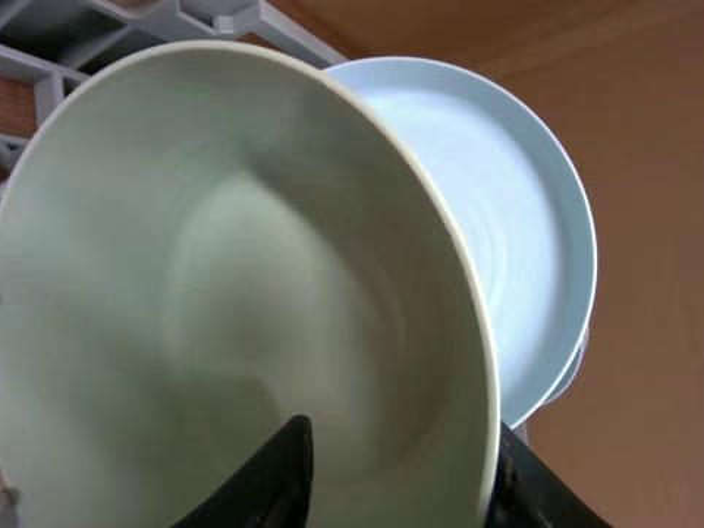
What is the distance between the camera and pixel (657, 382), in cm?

About 46.6 cm.

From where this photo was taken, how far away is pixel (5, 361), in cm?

About 12.0 cm.

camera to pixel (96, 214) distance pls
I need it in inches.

About 4.7 in.

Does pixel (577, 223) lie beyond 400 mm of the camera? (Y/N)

N.

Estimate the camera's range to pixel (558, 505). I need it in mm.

About 58 mm.

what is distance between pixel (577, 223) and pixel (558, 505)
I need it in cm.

About 16.4 cm.

